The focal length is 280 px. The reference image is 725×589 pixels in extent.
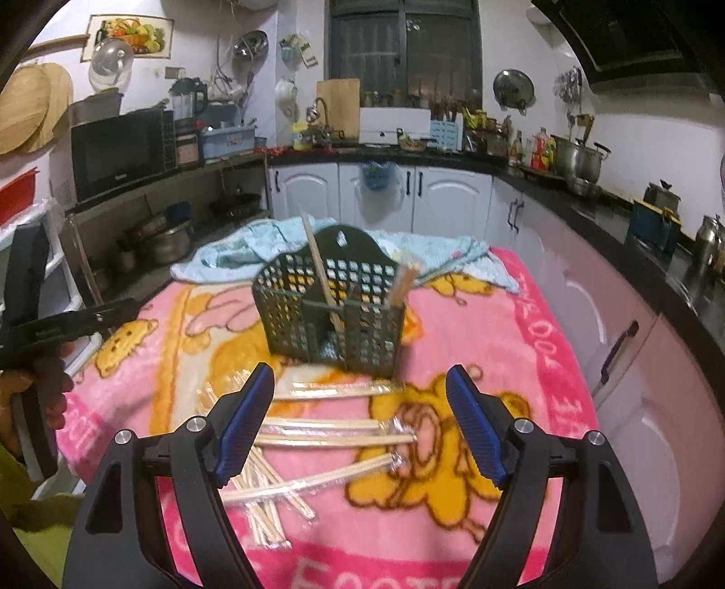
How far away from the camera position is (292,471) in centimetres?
22.7

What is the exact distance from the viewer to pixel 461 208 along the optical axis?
1.35 meters

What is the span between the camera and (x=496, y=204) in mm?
1187

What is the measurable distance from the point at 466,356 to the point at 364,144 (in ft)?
6.04

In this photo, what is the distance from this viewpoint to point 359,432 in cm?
27.0

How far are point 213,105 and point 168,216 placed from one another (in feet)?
2.21

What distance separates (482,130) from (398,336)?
178.9cm

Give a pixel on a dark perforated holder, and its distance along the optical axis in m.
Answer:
(332,312), 0.298 m

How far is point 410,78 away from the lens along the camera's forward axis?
1532 millimetres

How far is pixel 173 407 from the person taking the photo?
275mm

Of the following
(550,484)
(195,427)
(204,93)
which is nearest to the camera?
(195,427)

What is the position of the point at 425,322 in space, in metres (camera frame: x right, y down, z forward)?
(0.102, 0.039, 0.424)

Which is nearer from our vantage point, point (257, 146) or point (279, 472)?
point (279, 472)

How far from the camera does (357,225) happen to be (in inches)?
61.10

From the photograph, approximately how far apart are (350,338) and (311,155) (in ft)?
4.53

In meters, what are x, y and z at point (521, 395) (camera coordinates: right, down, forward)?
(0.205, 0.124, 0.294)

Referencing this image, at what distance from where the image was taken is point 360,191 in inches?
56.60

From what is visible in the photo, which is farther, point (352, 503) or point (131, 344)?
point (131, 344)
